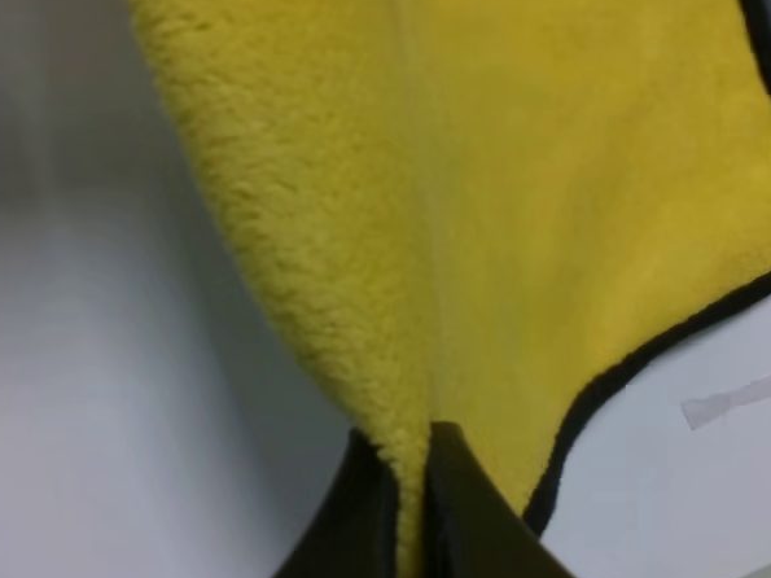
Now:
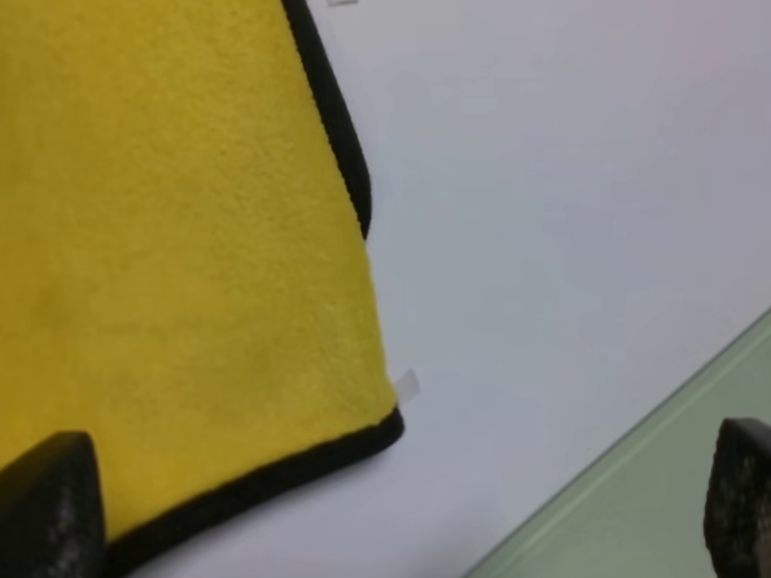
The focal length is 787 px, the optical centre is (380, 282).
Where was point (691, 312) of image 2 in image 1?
out of view
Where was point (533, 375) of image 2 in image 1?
out of view
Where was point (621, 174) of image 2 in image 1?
out of view
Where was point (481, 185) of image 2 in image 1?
out of view
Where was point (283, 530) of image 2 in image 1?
[649, 468]
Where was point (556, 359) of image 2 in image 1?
out of view
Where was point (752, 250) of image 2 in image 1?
out of view
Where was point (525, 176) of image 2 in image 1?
out of view
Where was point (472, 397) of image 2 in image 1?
out of view
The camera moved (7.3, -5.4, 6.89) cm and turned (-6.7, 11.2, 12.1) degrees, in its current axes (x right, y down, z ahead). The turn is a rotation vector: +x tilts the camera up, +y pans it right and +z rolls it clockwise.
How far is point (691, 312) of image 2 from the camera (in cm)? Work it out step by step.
Match in image 1: out of view, so can't triangulate
Estimated depth ≈ 26.6 cm
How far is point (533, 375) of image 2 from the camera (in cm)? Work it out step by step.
Match in image 1: out of view, so can't triangulate
Estimated depth ≈ 24.8 cm
